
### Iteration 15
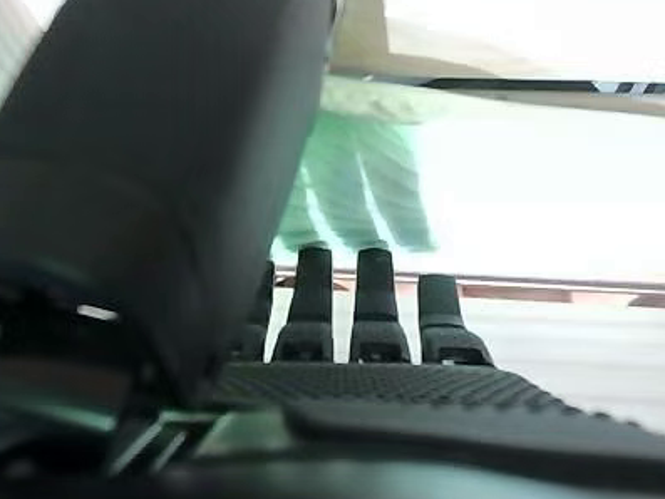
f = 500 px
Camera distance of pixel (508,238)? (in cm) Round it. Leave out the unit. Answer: 20
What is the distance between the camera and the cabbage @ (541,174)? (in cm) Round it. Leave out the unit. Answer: 19
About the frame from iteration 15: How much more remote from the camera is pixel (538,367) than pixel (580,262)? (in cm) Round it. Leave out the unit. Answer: 4

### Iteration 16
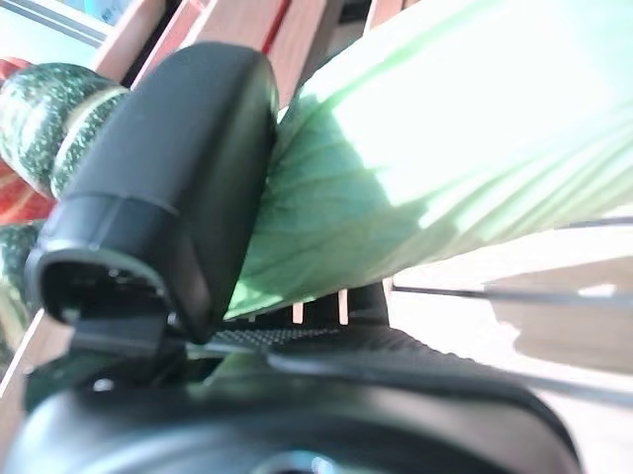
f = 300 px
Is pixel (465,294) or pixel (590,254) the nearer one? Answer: pixel (590,254)
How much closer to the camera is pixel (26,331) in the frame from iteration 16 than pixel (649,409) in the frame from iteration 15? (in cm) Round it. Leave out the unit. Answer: 4

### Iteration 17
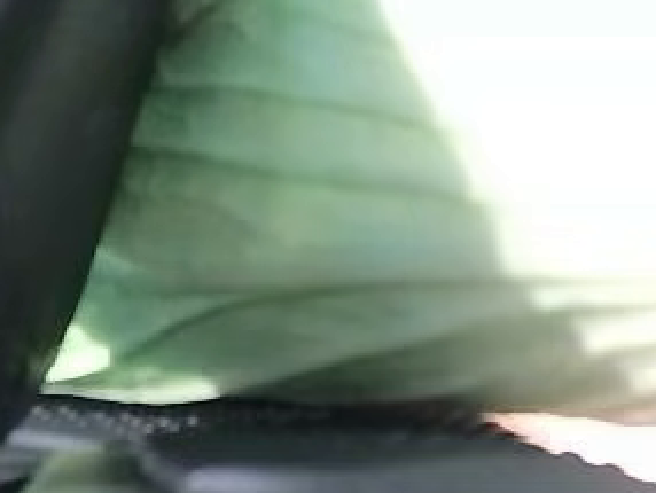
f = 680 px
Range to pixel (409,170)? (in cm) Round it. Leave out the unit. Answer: 9
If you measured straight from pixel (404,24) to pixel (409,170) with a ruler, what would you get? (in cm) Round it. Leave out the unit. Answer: 2
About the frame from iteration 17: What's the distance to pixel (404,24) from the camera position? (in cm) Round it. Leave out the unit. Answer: 9
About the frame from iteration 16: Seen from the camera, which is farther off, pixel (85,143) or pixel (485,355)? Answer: pixel (485,355)
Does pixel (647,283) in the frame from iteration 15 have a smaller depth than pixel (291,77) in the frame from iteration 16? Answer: Yep
